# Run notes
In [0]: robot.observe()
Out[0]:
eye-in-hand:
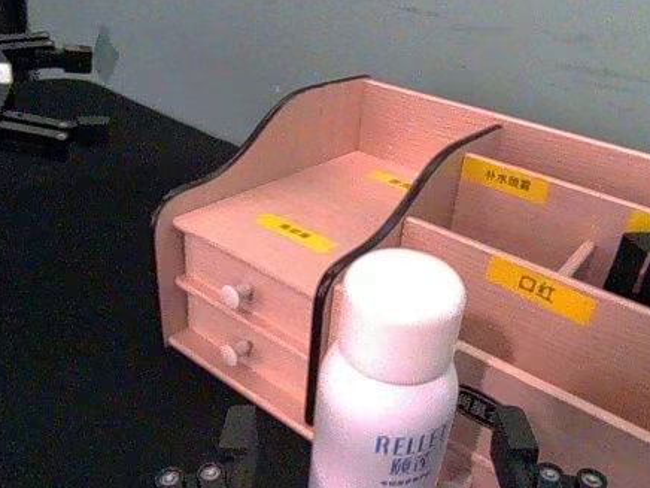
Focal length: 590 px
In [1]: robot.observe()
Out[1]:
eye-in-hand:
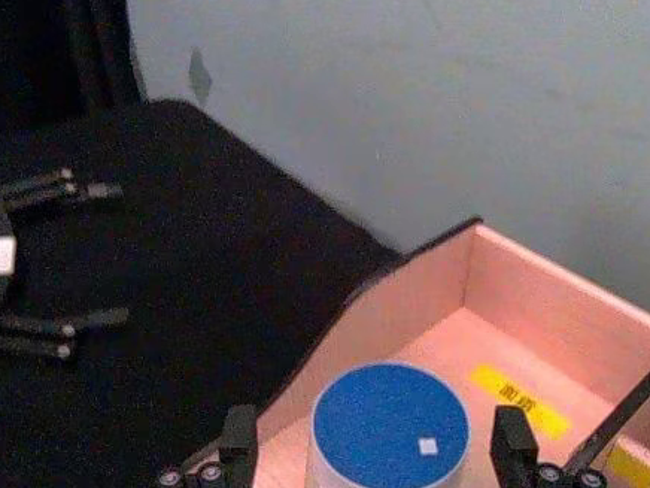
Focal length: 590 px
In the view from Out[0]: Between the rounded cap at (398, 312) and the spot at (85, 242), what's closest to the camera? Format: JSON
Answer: {"answer": "rounded cap at (398, 312)"}
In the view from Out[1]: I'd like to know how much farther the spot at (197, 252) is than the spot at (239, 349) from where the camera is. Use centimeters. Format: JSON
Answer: {"answer_cm": 9.4}
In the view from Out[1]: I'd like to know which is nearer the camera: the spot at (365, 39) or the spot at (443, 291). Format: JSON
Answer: {"answer": "spot at (443, 291)"}
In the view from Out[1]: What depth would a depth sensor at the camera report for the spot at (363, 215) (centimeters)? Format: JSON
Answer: {"answer_cm": 53.8}
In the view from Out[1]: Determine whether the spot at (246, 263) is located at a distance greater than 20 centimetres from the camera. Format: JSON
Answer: {"answer": true}
